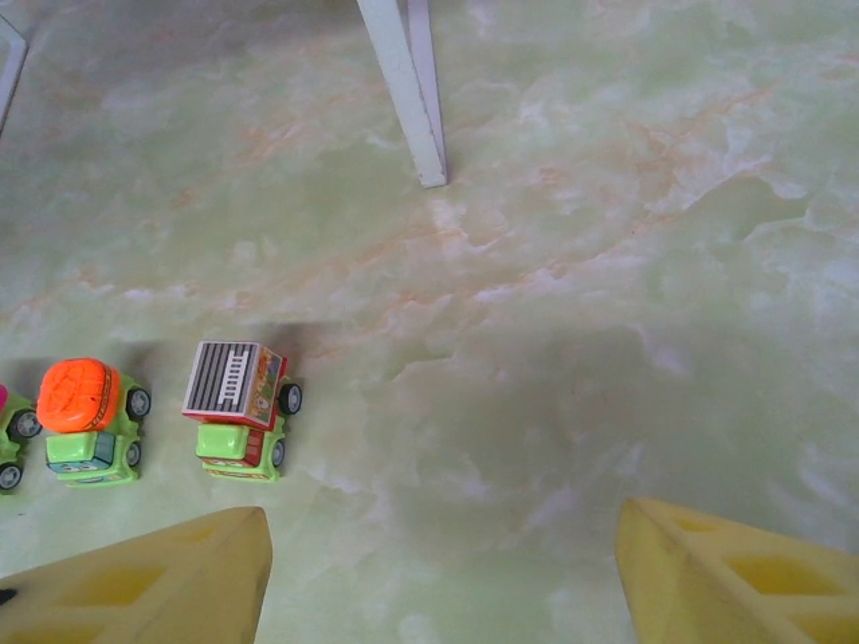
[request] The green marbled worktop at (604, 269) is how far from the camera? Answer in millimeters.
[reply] approx. 220 millimeters
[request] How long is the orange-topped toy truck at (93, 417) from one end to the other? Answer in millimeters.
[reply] approx. 52 millimeters
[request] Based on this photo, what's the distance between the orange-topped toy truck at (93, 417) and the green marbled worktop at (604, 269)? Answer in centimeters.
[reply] approx. 21.5 centimeters
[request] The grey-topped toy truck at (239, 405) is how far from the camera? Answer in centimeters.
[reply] approx. 18.7 centimeters
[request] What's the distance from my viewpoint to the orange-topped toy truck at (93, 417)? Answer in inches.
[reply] approx. 8.0 inches
